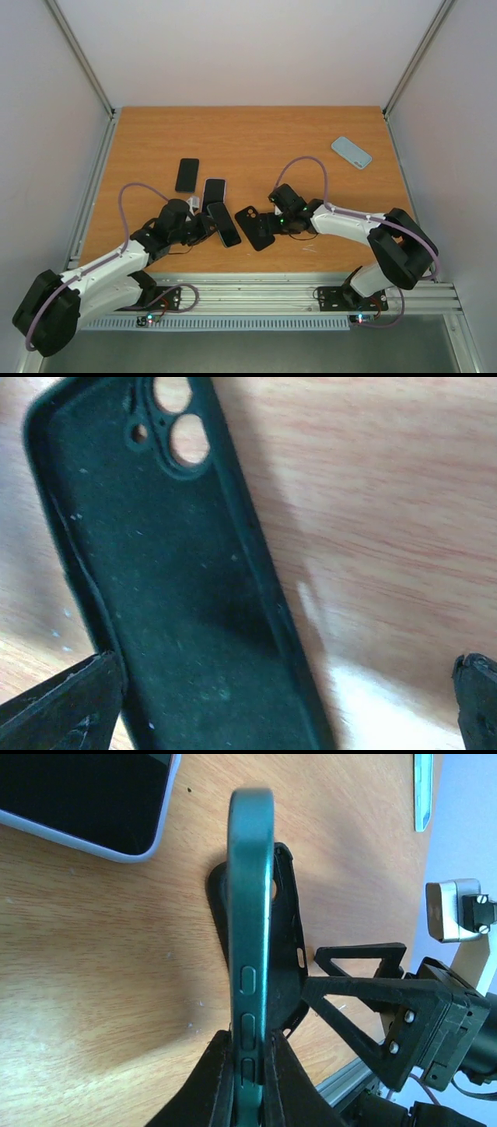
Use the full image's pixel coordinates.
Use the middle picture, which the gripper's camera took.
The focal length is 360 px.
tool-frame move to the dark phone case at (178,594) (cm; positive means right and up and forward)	(-3.7, +0.3, +3.2)
